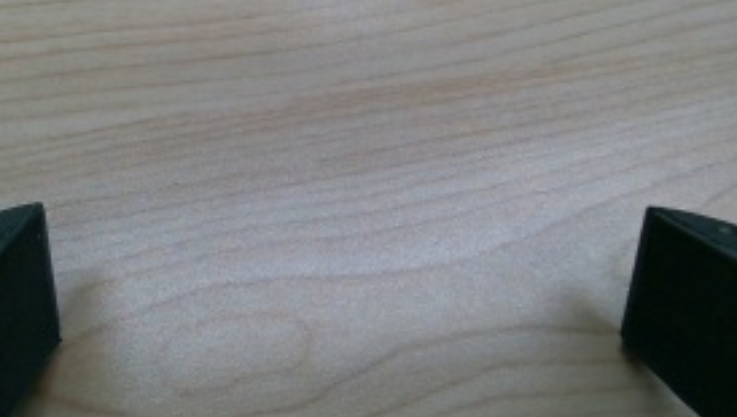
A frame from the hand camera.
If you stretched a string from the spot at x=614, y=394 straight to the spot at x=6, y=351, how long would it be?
0.092 m
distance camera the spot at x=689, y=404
0.084 m
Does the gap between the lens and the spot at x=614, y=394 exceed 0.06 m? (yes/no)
yes
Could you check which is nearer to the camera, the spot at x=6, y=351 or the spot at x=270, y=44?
the spot at x=6, y=351
